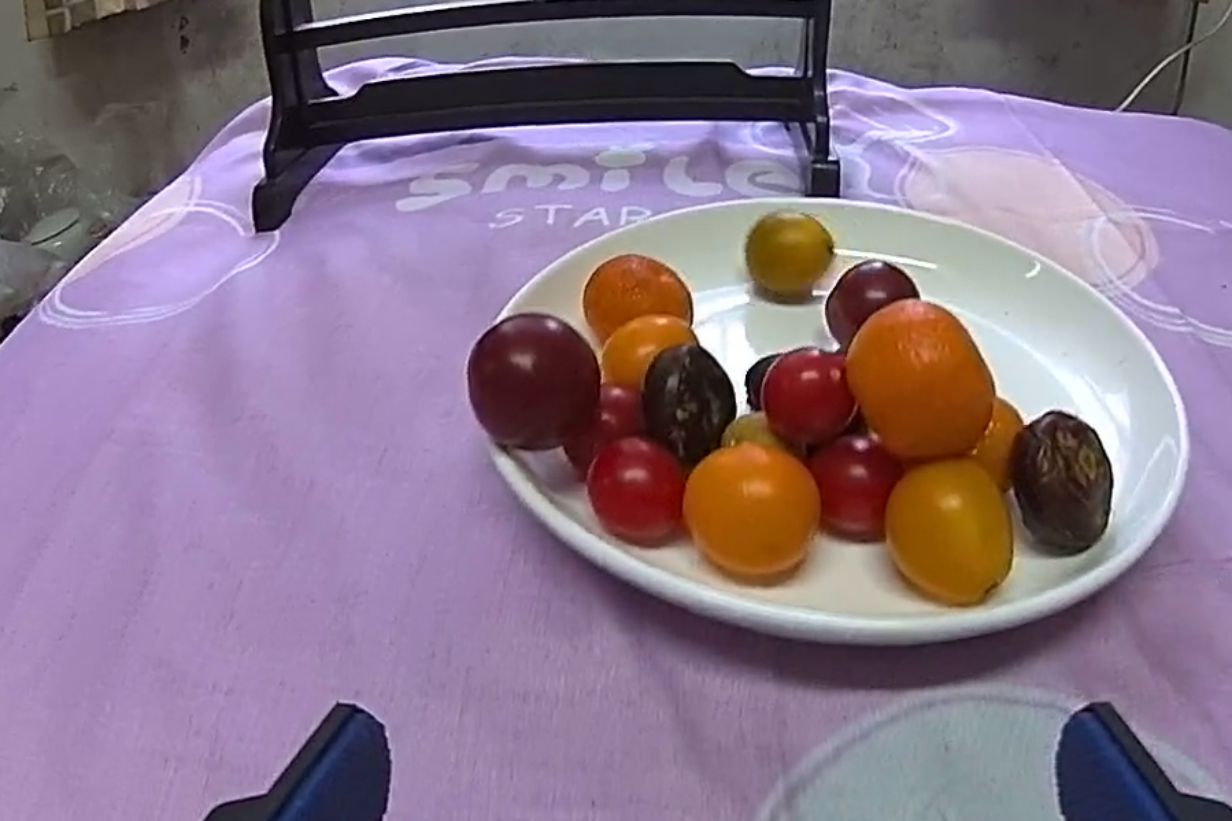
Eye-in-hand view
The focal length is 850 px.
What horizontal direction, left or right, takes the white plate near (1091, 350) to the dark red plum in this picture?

left

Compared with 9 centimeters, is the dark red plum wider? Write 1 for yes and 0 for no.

0

